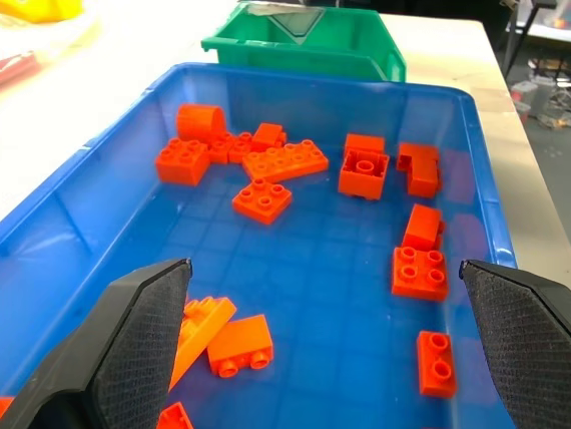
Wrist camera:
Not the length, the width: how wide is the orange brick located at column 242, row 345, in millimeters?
Probably around 30 millimeters.

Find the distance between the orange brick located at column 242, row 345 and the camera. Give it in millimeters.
Roughly 185 millimeters.

